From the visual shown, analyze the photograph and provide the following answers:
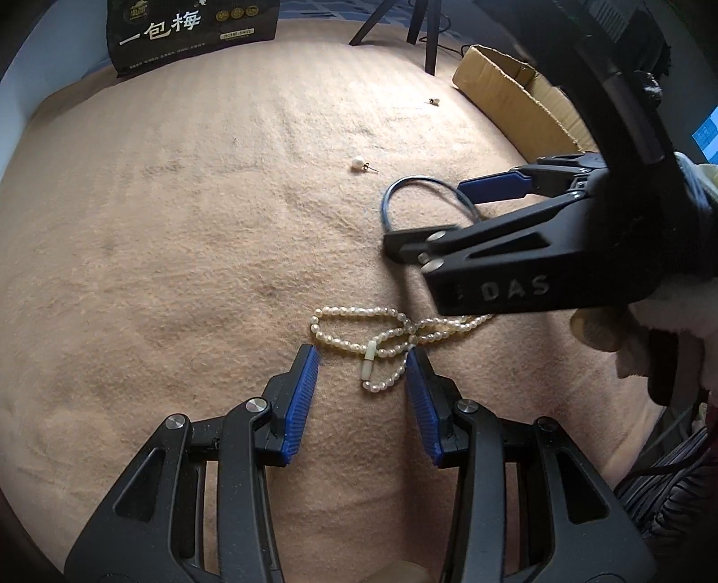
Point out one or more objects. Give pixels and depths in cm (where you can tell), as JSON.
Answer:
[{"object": "pearl necklace", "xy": [382, 334]}, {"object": "tan blanket", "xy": [180, 247], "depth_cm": 12.5}, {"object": "blue bangle", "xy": [404, 193]}, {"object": "pearl earring", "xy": [359, 163], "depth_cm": 16.5}]

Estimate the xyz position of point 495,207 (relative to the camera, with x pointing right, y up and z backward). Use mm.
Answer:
(100, 56, -181)

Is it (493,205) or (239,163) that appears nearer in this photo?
(239,163)

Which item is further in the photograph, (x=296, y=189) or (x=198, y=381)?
(x=296, y=189)

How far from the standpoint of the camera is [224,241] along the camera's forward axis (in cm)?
13.1

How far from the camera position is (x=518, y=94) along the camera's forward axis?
0.605 feet

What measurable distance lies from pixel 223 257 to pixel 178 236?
0.107ft

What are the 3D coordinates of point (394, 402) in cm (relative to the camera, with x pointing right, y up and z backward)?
(1.6, -5.5, -11.8)

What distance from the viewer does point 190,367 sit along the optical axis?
106 millimetres

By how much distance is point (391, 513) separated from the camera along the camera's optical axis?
96mm

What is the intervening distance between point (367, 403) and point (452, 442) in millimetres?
55

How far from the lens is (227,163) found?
15.1cm

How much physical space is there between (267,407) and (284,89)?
243 millimetres

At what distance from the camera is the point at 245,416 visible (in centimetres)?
7.0

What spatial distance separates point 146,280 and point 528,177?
0.210 m

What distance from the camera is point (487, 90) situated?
0.217 meters

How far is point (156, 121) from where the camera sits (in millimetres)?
157

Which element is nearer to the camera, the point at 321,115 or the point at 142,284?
the point at 142,284
